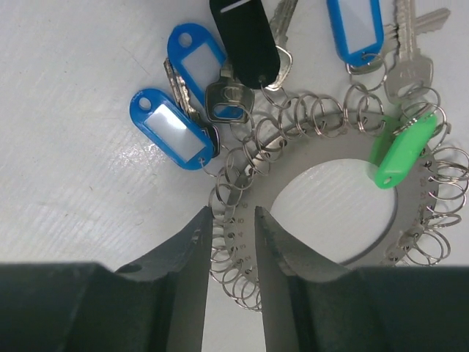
**Answer right or left: where is the small key at (179, 89) relative to the green-tagged key at (406, 149) in the photo?**
Left.

**Judging by the camera view, is the black-tagged key at (242, 21) farther away than 60 mm from the gripper's fingertips, straight-line?**
Yes.

**In this wrist camera shot, should the blue tag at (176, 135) be moved to the right or to the left to line up with the gripper?**
Right.

**in the photo, does the black-tagged key at (242, 21) have to go down or up to get to the blue tag?**
Down.

